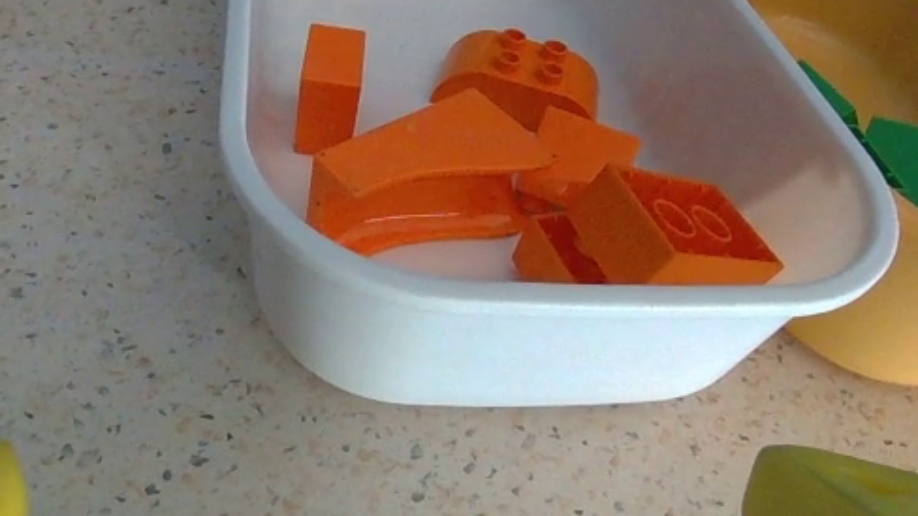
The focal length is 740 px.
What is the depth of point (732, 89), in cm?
23.1
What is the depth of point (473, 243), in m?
0.233
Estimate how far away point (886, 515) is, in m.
0.070
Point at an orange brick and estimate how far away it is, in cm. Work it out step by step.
Location: (332, 68)
Endpoints: (299, 86), (360, 95)
Size in pixels = √((360 - 299)² + (95 - 86)²) = 62 px
Physical size ≈ 1.9 cm
Distance from the camera = focal length · physical size / size in pixels = 740 · 1.9 / 62 = 22.7 cm
